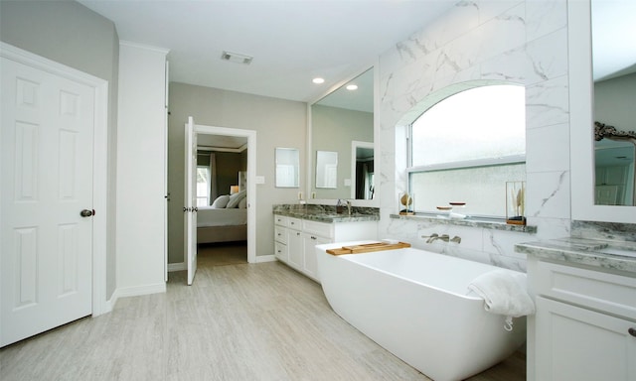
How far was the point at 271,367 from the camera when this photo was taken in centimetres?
169

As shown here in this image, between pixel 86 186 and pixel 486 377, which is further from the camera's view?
pixel 86 186

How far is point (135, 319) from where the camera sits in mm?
2354

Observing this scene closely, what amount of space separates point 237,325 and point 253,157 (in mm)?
2700

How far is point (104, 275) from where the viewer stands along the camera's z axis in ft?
8.14

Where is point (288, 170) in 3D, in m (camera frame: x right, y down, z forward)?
(-0.49, -0.34, 4.64)

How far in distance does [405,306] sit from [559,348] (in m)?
0.69

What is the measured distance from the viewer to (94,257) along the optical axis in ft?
7.99

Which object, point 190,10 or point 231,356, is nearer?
point 231,356

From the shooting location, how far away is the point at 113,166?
2740 mm

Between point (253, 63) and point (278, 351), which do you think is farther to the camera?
point (253, 63)

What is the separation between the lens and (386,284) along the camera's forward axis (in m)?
1.77

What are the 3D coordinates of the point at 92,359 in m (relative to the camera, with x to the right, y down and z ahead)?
(-1.44, 1.09, 1.78)

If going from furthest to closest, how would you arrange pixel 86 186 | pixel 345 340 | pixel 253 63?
pixel 253 63 > pixel 86 186 > pixel 345 340

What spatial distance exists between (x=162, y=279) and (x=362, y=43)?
11.0 feet

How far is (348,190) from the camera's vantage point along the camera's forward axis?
152 inches

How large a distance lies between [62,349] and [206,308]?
3.26 feet

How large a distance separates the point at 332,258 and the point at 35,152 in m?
2.39

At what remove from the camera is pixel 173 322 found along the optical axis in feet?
7.55

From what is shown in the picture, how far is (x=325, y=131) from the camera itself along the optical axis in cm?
441

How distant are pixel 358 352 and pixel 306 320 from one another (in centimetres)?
60

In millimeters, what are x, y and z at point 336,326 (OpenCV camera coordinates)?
(147, 1092, 2219)

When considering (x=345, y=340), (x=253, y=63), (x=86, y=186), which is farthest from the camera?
(x=253, y=63)
